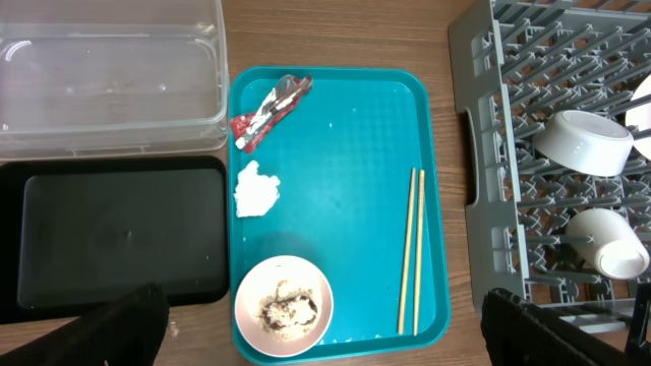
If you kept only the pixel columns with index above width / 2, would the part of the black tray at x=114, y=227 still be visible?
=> no
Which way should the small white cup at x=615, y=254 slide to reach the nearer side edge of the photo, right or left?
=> right
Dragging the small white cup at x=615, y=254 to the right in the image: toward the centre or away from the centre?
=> away from the centre
